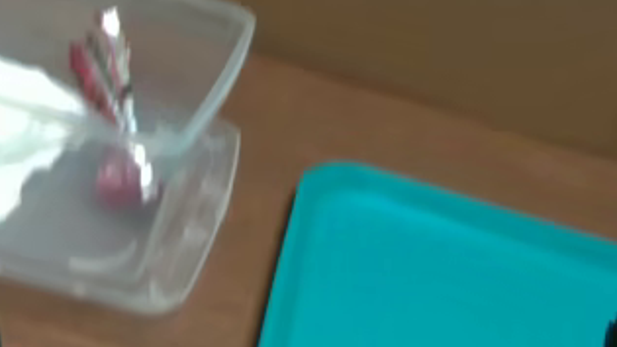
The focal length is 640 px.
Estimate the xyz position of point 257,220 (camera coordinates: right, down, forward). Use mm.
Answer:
(-33, 29, 413)

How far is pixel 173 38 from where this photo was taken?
42.5cm

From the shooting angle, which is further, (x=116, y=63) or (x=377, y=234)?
(x=377, y=234)

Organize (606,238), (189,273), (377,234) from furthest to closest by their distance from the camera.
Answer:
(606,238) > (377,234) > (189,273)

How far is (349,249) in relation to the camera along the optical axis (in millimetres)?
415

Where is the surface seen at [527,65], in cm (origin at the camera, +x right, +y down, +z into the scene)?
(21.2, -10.4, 60.7)

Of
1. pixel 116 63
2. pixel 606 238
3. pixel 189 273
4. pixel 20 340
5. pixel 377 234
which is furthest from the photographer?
pixel 606 238

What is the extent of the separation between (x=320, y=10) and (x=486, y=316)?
12.80 inches

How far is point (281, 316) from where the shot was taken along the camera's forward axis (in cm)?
34.0

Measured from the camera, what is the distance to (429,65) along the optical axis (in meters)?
0.616

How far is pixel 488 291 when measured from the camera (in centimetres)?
42.1

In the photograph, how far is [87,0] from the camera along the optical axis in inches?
16.51

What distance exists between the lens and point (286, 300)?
0.354 m

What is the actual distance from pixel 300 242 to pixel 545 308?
16.7 centimetres

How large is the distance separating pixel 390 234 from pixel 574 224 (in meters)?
0.183

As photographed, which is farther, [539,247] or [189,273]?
[539,247]

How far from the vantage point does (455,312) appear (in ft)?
1.299

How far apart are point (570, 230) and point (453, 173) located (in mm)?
102

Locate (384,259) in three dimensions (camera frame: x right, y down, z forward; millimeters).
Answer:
(49, 54, 416)

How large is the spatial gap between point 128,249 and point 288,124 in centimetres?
21.4

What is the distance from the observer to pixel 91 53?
0.393 m

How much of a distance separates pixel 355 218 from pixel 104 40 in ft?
0.662

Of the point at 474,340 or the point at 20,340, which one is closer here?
the point at 20,340
